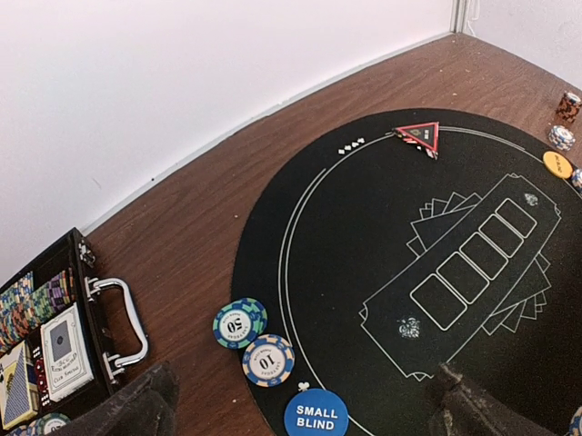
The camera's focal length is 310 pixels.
1. Depth check: is the surface at <31, 216> in front of the surface at <343, 352> from the camera's point of view?
no
2. What depth does the camera see the surface at <377, 93> at? Answer in a sentence.
The surface at <377, 93> sits 43.9 cm from the camera.
3. which is nearer, the surface at <324, 137> or the surface at <271, 231>
Answer in a sentence.
Comparing the surface at <324, 137> and the surface at <271, 231>, the smaller distance from the camera belongs to the surface at <271, 231>.
